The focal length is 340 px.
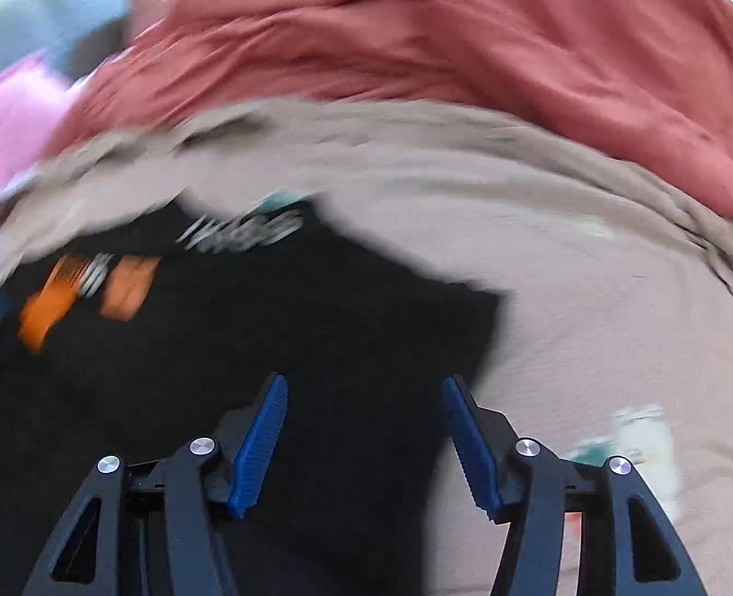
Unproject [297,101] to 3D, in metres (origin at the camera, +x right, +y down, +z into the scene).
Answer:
(-0.079, -0.225, 0.331)

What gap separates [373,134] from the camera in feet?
1.017

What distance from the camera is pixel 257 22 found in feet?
0.985

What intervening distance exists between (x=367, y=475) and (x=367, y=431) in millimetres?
22

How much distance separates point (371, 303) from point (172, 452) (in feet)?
0.460

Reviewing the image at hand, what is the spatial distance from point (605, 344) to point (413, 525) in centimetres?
16.3

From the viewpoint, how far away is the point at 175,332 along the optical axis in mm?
185

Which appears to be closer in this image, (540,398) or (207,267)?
(540,398)

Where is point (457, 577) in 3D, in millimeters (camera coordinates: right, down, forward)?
(41, 127, 109)

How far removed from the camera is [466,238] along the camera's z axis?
236 millimetres

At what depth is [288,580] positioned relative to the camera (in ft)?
0.352

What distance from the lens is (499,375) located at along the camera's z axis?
0.569 feet

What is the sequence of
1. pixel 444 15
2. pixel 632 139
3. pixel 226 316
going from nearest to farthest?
pixel 226 316
pixel 632 139
pixel 444 15

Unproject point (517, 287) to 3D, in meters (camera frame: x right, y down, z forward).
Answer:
(0.102, -0.007, 0.210)

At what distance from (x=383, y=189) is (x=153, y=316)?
202 millimetres

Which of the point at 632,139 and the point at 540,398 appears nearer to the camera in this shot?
the point at 540,398

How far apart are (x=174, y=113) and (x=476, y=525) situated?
51.2 centimetres

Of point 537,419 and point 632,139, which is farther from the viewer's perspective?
point 632,139

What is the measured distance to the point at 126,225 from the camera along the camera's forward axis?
0.796 feet

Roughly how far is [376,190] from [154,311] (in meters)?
0.195

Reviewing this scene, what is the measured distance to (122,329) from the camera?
18.6 cm

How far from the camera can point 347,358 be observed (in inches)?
6.85

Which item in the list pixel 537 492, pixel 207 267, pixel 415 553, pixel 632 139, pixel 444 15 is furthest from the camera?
pixel 444 15
